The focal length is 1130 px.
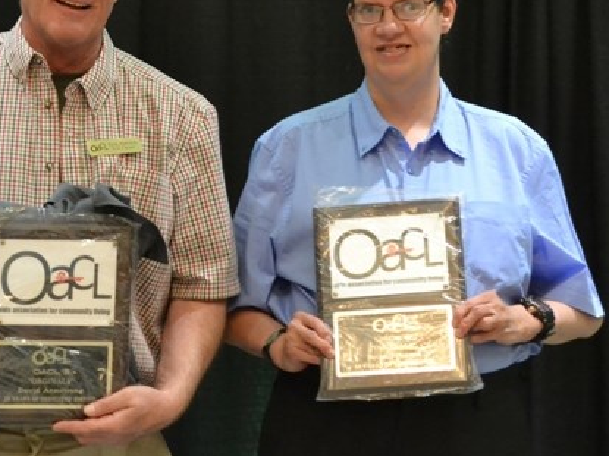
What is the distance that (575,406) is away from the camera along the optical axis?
3067 millimetres

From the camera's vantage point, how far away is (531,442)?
9.88 feet

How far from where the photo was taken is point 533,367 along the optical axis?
3037mm

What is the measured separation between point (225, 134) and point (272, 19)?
327 millimetres

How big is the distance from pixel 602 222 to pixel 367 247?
3.64 feet

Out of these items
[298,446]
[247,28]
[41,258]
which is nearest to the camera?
[41,258]

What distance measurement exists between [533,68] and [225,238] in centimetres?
115

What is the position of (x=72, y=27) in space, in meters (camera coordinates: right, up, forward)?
(-0.43, 0.38, 2.08)

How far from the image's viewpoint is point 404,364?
2.10 meters

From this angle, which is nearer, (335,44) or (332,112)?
(332,112)

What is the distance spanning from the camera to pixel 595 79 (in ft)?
9.88

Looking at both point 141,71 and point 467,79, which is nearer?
point 141,71

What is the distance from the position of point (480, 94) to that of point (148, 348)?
1286 mm

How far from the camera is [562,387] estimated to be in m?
3.06

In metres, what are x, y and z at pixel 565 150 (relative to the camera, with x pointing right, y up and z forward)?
(0.69, 0.21, 3.05)

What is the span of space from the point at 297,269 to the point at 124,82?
51 cm

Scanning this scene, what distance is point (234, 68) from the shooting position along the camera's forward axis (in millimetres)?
2993

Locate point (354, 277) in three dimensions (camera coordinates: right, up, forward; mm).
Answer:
(92, -92, 2122)

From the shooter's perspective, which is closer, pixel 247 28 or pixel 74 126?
pixel 74 126

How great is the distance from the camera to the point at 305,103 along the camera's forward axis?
301cm

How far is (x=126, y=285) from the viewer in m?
1.94

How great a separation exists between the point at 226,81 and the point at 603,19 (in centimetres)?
100

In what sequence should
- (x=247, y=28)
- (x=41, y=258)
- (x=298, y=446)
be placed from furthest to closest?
1. (x=247, y=28)
2. (x=298, y=446)
3. (x=41, y=258)
